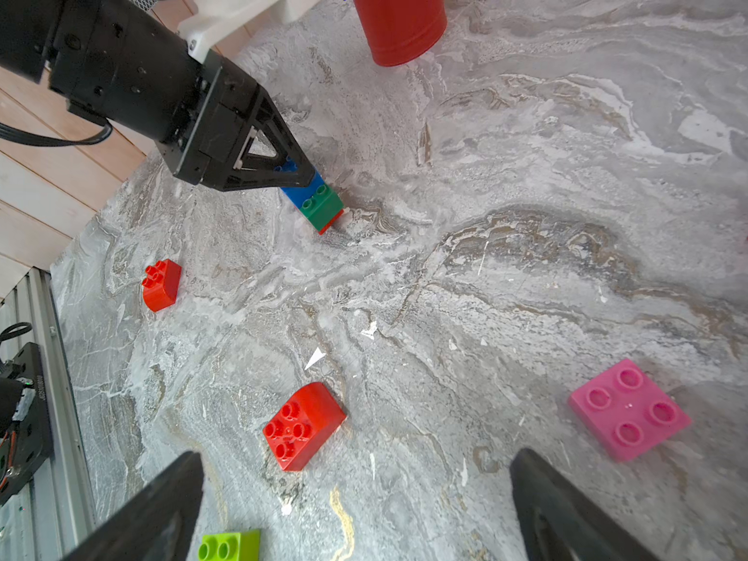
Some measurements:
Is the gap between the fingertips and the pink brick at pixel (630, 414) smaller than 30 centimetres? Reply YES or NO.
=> YES
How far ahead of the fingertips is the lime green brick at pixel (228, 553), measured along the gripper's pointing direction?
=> About 4.5 centimetres along the axis.
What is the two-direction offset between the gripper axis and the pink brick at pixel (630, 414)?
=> It's 12.3 centimetres right and 2.8 centimetres down in the gripper's frame.
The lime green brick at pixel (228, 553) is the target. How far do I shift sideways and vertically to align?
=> Shift 8.1 centimetres left and 13.7 centimetres down.
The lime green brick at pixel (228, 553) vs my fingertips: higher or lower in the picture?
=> The lime green brick at pixel (228, 553) is lower in the picture.
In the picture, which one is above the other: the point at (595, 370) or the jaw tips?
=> In the picture, the point at (595, 370) is above the jaw tips.
